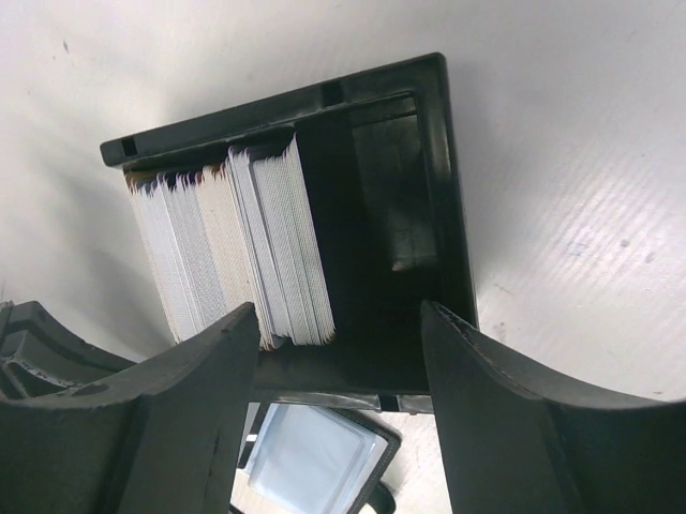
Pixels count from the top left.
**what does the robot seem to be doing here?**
handling cards in a tray

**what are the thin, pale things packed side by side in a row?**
they look like a row of cards standing on edge.

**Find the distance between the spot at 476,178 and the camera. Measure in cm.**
approx. 19.5 cm

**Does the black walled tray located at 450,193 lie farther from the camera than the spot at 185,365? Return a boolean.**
true

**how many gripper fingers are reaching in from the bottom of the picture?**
there are two gripper fingers.

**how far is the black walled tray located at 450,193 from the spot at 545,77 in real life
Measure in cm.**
approx. 8.2 cm

